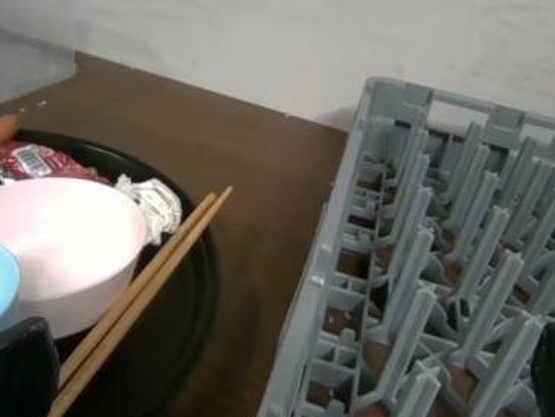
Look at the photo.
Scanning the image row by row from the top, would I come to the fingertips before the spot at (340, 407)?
Yes.
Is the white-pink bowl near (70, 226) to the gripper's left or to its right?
Going by the photo, left.
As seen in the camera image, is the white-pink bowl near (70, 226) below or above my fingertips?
The white-pink bowl near (70, 226) appears above the fingertips in the camera image.
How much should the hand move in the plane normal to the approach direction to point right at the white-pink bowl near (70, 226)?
Move the gripper 15.8 cm to the left and 11.7 cm down.
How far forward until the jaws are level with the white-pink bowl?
23.0 cm.
